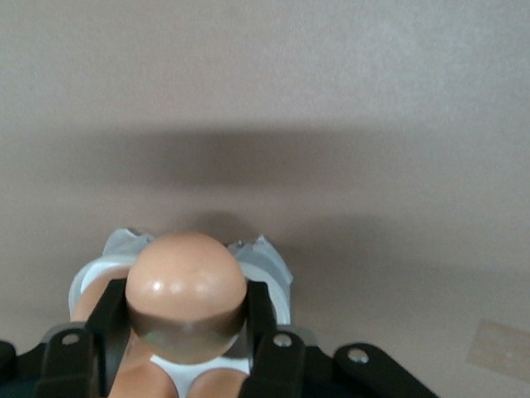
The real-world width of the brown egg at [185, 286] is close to 39 millimetres.
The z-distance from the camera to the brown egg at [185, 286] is 133 millimetres.
